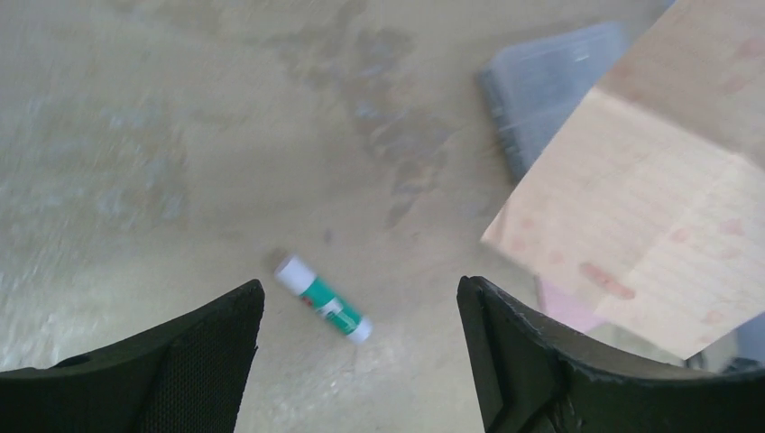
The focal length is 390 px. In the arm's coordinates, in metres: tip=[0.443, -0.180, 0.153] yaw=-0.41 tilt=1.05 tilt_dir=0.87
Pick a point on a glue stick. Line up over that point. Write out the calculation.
Glue stick: pixel (293, 274)
Where the gripper would land: (287, 277)
Offset right in the picture ≈ 0.003 m
Offset up in the picture ≈ 0.003 m
Picture right, in the arm's axes = (cos(yaw), sin(yaw)) = (cos(-0.41), sin(-0.41)) = (0.917, -0.399)
Picture up, in the arm's axes = (-sin(yaw), cos(yaw)) = (0.399, 0.917)
Move = offset right * picture right + offset up * picture up = 0.003 * (0.917, -0.399) + 0.003 * (0.399, 0.917) = (0.004, 0.002) m
New position = tip + move = (0.443, -0.180) + (0.004, 0.002) = (0.447, -0.178) m
Length of the move = sqrt(0.004^2 + 0.002^2) = 0.004 m
Lined up before moving (within 0.02 m)? 0.004 < 0.02, so yes
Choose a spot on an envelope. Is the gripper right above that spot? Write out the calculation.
Envelope: pixel (631, 218)
Where the gripper would land: (287, 277)
Offset right in the picture ≈ 0.131 m
Offset up in the picture ≈ 0.032 m
Picture right, in the arm's axes = (cos(yaw), sin(yaw)) = (cos(-0.41), sin(-0.41)) = (0.917, -0.399)
Picture up, in the arm's axes = (-sin(yaw), cos(yaw)) = (0.399, 0.917)
Move = offset right * picture right + offset up * picture up = 0.131 * (0.917, -0.399) + 0.032 * (0.399, 0.917) = (0.133, -0.023) m
New position = tip + move = (0.443, -0.180) + (0.133, -0.023) = (0.576, -0.203) m
Length of the move = sqrt(0.133^2 + (-0.023)^2) = 0.135 m
Lined up (within 0.02 m)? 0.135 >= 0.02, so no
